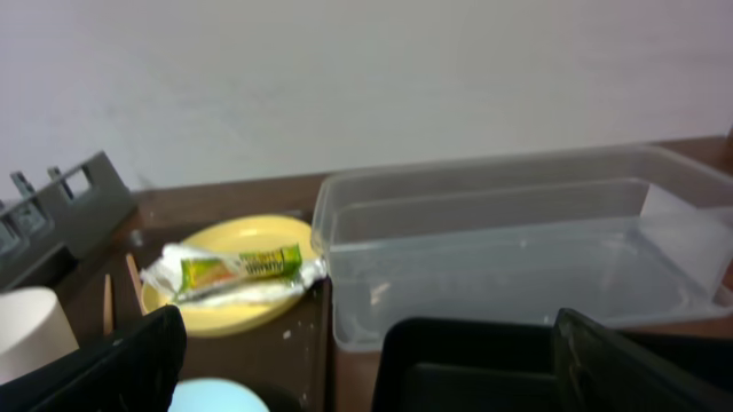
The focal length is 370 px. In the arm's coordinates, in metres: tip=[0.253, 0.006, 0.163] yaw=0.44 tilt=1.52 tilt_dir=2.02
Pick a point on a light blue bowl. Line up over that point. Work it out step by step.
Light blue bowl: pixel (210, 394)
Spot straight below the gripper: below the picture
Error right in the picture ≈ -0.127 m
Error up in the picture ≈ 0.094 m
Picture right, in the arm's axes = (cos(yaw), sin(yaw)) = (cos(0.44), sin(0.44)) = (0.905, 0.426)
Picture up, in the arm's axes = (-sin(yaw), cos(yaw)) = (-0.426, 0.905)
Move = error right × picture right + error up × picture up = -0.127 × (0.905, 0.426) + 0.094 × (-0.426, 0.905) = (-0.155, 0.031) m
Goal = tip + move = (0.253, 0.006) + (-0.155, 0.031) = (0.098, 0.037) m
Length of the move = √((-0.155)² + 0.031²) = 0.158 m
Lined up to begin with (within 0.02 m)? 0.158 ≥ 0.02, so no
